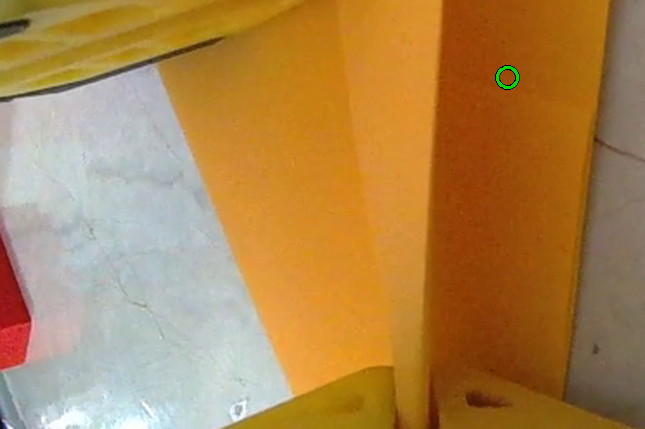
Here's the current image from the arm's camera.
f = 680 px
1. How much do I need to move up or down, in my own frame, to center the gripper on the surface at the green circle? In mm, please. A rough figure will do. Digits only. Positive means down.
-46
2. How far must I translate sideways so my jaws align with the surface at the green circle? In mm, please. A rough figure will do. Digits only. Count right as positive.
10
